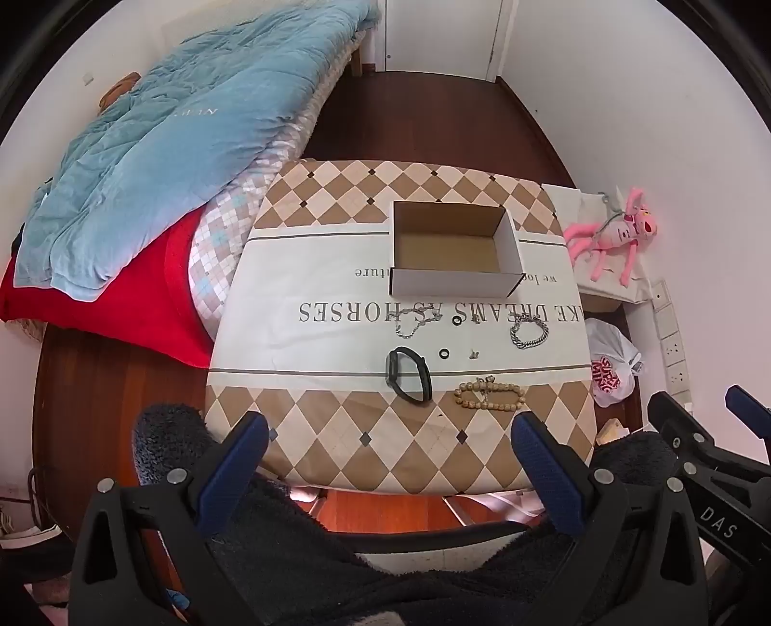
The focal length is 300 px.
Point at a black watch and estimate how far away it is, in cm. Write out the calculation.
Pixel: (392, 377)
Edge pixels: (409, 348), (409, 401)
Size in pixels = 401 - 348 = 53 px
True size ~ 6.8 cm
Depth = focal length * true size / size in pixels = 300 * 6.8 / 53 = 38.5 cm
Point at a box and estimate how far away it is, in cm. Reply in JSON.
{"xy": [448, 248], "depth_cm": 44.8}
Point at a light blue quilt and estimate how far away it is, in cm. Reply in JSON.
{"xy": [210, 107], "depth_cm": 37.2}
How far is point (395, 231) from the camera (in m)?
0.453
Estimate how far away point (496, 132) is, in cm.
131.6
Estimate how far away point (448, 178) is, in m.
0.514
